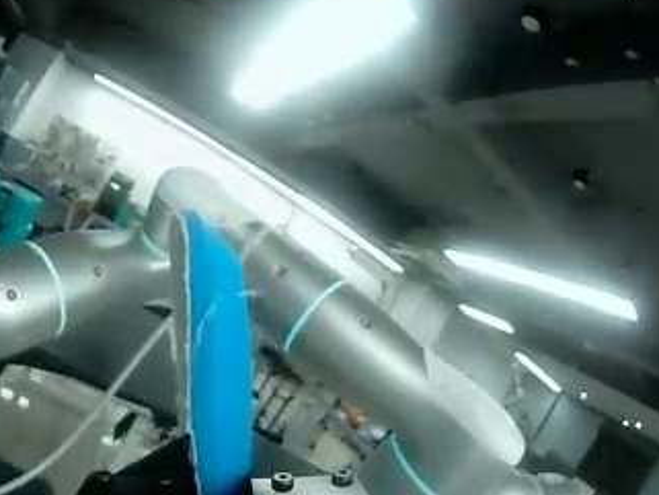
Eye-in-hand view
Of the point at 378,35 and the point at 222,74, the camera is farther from the point at 222,74.
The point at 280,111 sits 17.1 ft from the camera.
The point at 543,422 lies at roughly 18.2 ft from the camera.
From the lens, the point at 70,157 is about 17.1 ft away.
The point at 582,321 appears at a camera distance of 16.5 ft.
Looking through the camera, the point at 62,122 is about 16.7 ft away.
